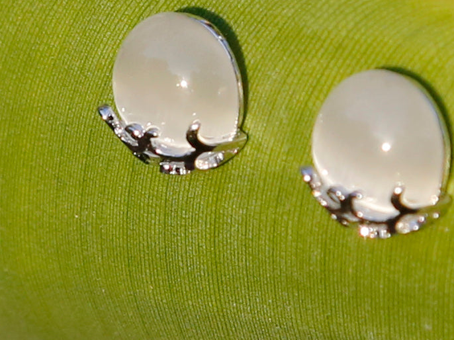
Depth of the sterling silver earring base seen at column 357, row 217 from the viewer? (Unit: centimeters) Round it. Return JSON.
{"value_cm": 8}

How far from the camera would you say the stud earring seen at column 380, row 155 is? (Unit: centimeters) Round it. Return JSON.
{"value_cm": 8}

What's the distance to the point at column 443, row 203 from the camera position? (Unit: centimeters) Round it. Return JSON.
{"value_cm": 8}

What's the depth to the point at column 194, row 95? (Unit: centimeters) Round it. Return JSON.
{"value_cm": 9}

